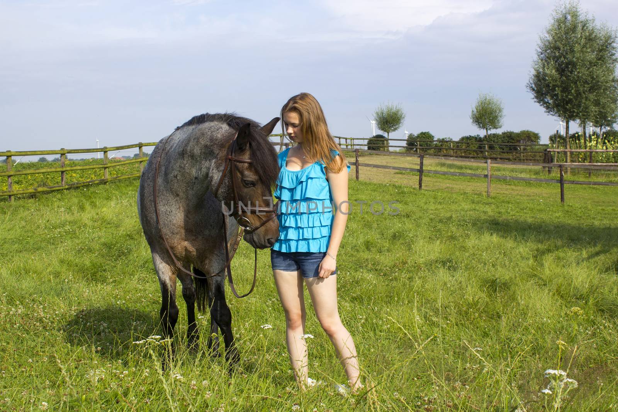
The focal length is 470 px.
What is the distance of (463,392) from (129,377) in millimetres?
1670

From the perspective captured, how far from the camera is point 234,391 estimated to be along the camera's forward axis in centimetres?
239

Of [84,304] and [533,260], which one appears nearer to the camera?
[84,304]

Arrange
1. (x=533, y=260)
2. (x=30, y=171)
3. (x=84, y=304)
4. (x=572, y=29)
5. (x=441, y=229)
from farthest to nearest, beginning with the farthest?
(x=572, y=29) → (x=30, y=171) → (x=441, y=229) → (x=533, y=260) → (x=84, y=304)

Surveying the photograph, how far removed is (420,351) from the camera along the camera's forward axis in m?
3.33

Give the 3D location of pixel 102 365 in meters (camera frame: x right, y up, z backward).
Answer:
(-1.28, -0.99, -2.91)

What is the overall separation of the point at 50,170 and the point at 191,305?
385 inches

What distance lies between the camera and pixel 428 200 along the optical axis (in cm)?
1299

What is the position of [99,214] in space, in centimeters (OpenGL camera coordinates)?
(-407, -16, -913)

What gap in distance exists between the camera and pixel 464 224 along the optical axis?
919 cm

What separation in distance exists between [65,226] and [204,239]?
5.99m

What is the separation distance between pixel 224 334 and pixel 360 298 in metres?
1.91

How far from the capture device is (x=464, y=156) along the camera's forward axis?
2620 cm

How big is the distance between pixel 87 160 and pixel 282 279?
22306mm

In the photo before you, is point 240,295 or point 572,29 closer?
point 240,295

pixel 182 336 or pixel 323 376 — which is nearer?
pixel 323 376

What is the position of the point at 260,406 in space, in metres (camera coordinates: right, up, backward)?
(-0.23, -0.95, -2.23)

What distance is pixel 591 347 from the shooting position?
136 inches

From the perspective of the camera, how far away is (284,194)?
2.65m

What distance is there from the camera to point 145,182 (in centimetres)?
361

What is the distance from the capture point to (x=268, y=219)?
8.67ft

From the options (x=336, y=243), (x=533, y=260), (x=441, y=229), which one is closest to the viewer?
(x=336, y=243)

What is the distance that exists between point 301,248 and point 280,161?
1.77 ft
